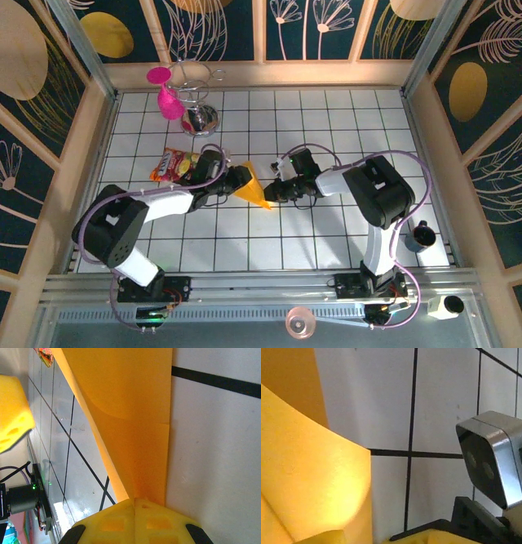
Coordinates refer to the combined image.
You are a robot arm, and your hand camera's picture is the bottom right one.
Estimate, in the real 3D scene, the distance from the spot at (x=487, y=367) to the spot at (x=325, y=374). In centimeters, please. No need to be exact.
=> 20
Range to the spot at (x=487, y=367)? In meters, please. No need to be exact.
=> 0.30
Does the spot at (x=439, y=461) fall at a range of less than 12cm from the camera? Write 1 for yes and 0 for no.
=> 0
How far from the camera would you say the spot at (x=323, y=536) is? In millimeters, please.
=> 86
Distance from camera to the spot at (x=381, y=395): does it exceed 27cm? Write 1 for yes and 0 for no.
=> 0
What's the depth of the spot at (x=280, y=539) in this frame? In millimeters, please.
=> 140
